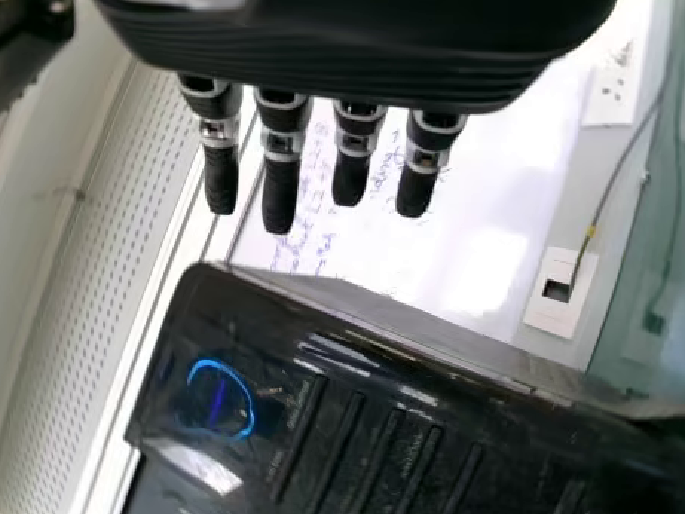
Say how far the point at (69,229) is from the point at (660,339). Report lengths in mm. Digits only. 1020
What depth does the camera see the point at (464,486) at? Report lengths in mm. Digits only. 215
What's the depth to the point at (654,60)? Report lengths in mm. Digits only. 675
Tell me the distance between the camera and the point at (661,284). Report lengths in mm. Digits only. 623
